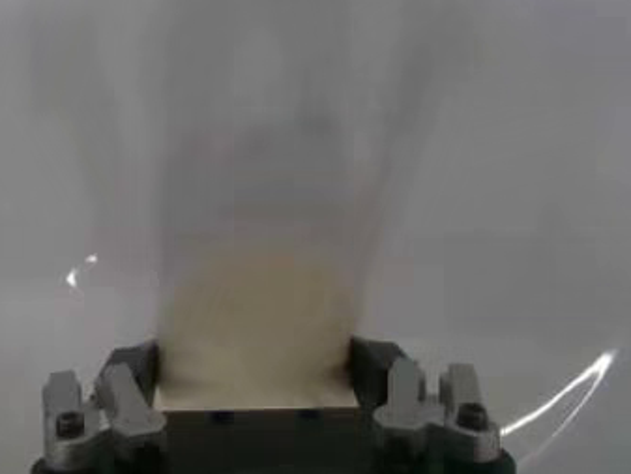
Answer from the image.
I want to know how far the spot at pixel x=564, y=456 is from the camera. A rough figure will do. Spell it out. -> twenty-nine centimetres
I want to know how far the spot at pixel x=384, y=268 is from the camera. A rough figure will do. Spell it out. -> twenty-six centimetres
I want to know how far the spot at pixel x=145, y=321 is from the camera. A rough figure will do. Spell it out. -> twenty-four centimetres
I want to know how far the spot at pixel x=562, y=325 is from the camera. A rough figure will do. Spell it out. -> twenty-eight centimetres
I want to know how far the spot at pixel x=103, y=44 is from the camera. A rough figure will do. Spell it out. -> twenty-two centimetres
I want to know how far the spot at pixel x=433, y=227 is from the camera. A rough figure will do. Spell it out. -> twenty-six centimetres
